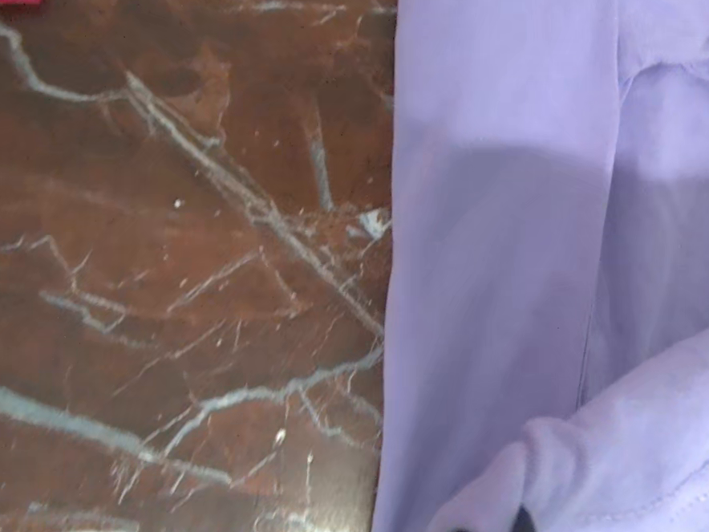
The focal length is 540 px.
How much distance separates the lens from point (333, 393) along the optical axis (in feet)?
0.687

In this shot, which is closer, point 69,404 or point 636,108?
point 636,108

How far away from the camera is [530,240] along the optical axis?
0.638 feet

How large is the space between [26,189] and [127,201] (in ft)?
0.095

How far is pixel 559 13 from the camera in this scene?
18.7cm

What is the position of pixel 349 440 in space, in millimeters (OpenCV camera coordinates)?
(0, 60, 211)

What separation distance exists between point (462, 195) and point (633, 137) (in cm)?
7.2

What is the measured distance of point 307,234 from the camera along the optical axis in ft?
0.674

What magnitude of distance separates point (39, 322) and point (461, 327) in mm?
138

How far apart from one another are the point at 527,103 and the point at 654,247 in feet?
0.244

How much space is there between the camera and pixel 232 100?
0.203 m

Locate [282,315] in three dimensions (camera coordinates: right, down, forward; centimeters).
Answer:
(-2.3, 1.6, 20.8)

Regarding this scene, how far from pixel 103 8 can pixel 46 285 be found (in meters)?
0.087

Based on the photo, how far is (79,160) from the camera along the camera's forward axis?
0.205 meters

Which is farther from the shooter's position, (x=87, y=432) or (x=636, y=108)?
(x=87, y=432)

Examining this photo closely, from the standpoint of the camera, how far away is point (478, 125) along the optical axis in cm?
19.3

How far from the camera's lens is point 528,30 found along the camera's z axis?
0.619 feet

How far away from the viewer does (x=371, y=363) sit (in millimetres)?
208

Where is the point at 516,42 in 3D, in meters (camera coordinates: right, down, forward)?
(0.060, -0.078, 0.189)

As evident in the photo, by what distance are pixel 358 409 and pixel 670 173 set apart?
0.488 ft
